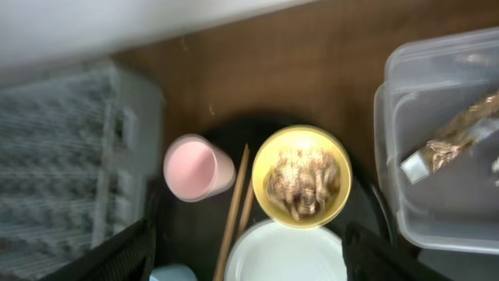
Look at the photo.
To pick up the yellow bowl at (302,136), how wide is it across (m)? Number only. 0.124
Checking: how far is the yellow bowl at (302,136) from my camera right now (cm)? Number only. 34.2
